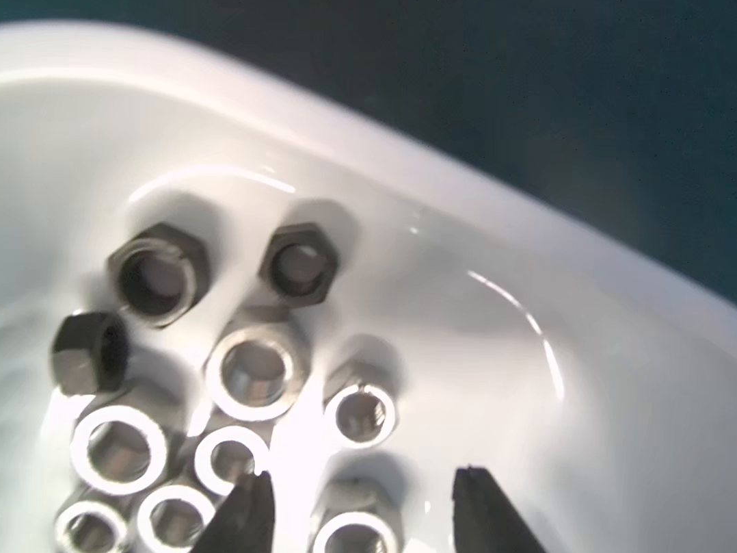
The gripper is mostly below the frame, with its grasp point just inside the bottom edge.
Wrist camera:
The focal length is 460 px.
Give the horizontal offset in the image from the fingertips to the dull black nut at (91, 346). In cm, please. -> 6.5 cm to the left
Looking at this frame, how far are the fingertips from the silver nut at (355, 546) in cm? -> 4.5 cm
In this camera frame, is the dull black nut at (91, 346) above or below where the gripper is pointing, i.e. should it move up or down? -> up
